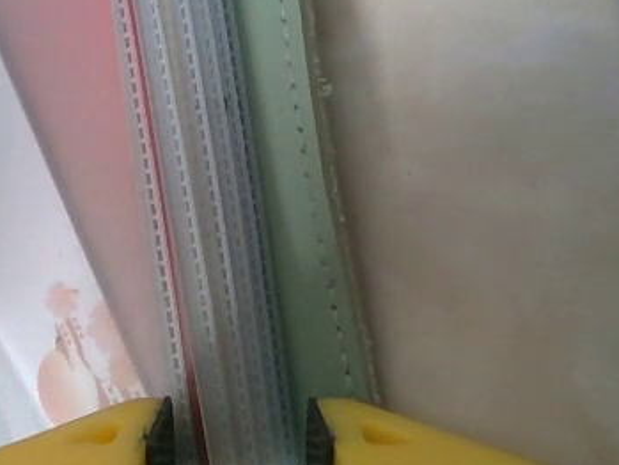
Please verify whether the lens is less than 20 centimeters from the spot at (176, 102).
yes

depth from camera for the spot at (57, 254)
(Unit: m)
0.10 meters

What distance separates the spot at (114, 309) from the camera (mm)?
96 millimeters

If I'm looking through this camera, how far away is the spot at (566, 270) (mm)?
86 millimeters

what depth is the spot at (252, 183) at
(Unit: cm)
9 centimeters

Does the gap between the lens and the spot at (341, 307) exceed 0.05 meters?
yes

